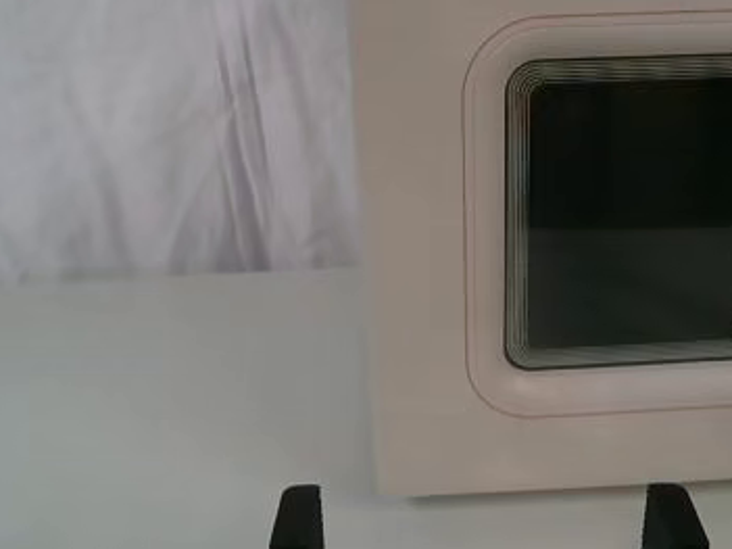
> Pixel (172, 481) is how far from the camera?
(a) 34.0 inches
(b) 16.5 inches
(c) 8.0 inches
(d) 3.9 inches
b
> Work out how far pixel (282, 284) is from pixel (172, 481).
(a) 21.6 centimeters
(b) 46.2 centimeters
a
